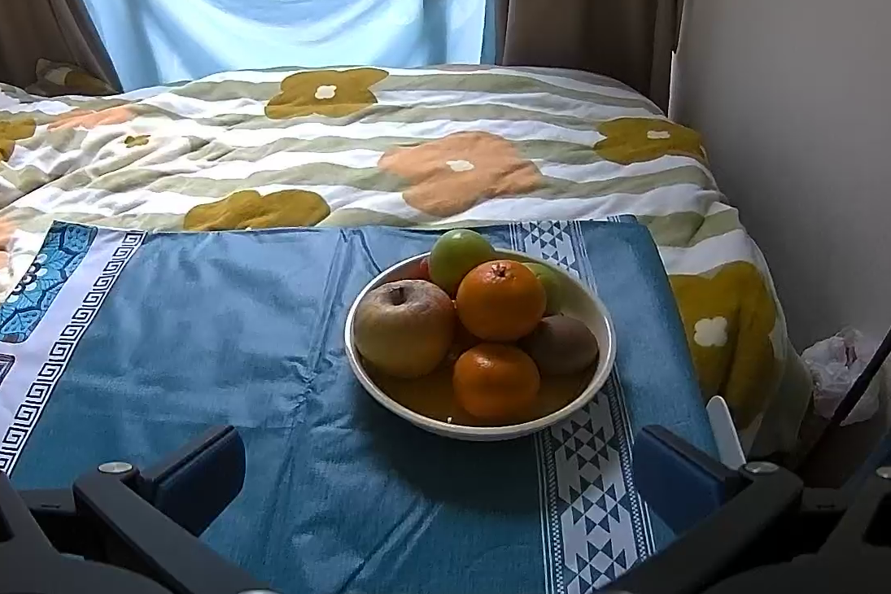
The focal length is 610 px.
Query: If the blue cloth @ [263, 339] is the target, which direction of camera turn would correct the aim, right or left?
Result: left
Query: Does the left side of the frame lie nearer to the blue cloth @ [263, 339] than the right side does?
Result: yes
